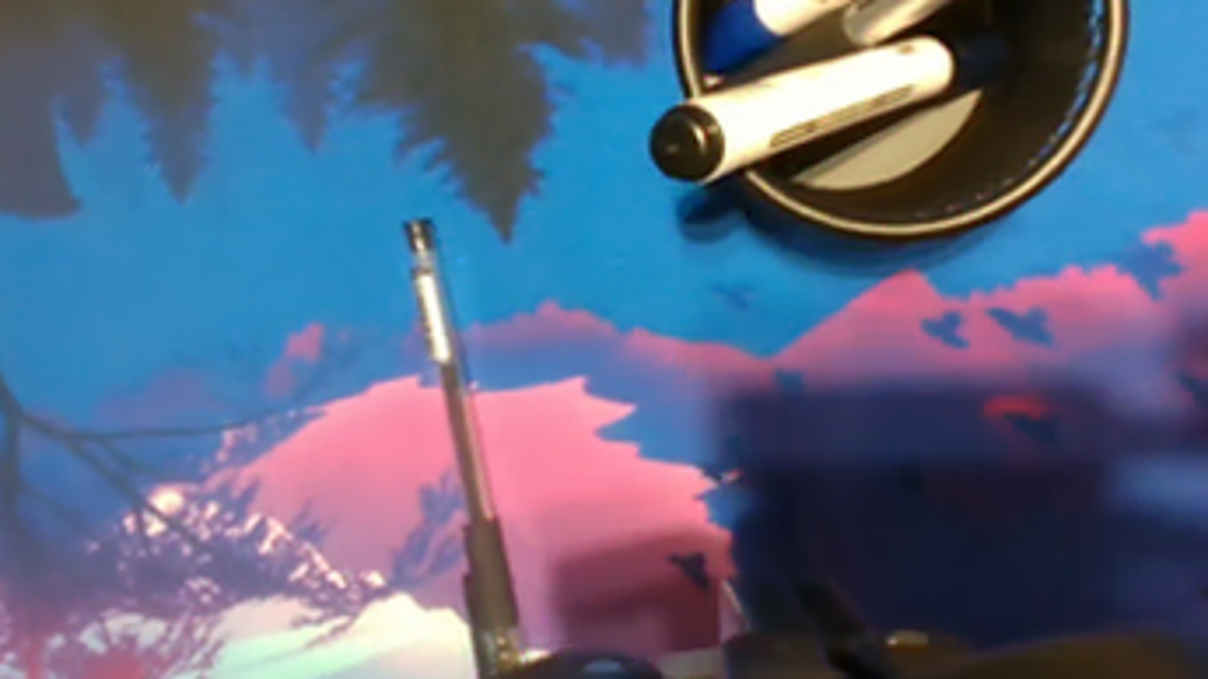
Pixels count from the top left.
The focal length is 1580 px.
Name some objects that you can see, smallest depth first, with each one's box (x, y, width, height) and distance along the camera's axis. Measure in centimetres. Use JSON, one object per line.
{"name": "white whiteboard marker", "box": [651, 35, 354, 147], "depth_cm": 29.6}
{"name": "clear pen", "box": [403, 220, 122, 459], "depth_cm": 43.6}

